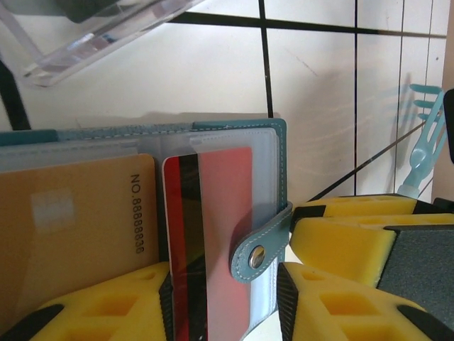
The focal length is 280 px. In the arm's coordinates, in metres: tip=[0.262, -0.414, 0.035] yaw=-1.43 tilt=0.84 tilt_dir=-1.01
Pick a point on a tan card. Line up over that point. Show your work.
Tan card: pixel (72, 227)
Spot straight below the gripper: (210, 264)
Gap right in the picture ~ -0.043 m
Gap up in the picture ~ 0.023 m
Picture right, in the arm's axes = (cos(yaw), sin(yaw)) = (cos(-1.43), sin(-1.43)) = (0.140, -0.990)
Picture up, in the arm's axes = (-sin(yaw), cos(yaw)) = (0.990, 0.140)
Move = gap right * picture right + gap up * picture up = -0.043 * (0.140, -0.990) + 0.023 * (0.990, 0.140) = (0.017, 0.046) m
New position = tip + move = (0.262, -0.414) + (0.017, 0.046) = (0.279, -0.368) m
Length of the move = sqrt(0.017**2 + 0.046**2) = 0.049 m
Already lined up (within 0.02 m)? 0.049 >= 0.02, so no
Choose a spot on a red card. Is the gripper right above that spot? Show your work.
Red card: pixel (213, 235)
Spot straight below the gripper: (210, 264)
Gap right in the picture ~ 0.002 m
Gap up in the picture ~ 0.010 m
Picture right, in the arm's axes = (cos(yaw), sin(yaw)) = (cos(-1.43), sin(-1.43)) = (0.140, -0.990)
Picture up, in the arm's axes = (-sin(yaw), cos(yaw)) = (0.990, 0.140)
Move = gap right * picture right + gap up * picture up = 0.002 * (0.140, -0.990) + 0.010 * (0.990, 0.140) = (0.010, -0.001) m
New position = tip + move = (0.262, -0.414) + (0.010, -0.001) = (0.272, -0.415) m
Length of the move = sqrt(0.010**2 + (-0.001)**2) = 0.010 m
Lined up (within 0.02 m)? 0.010 < 0.02, so yes
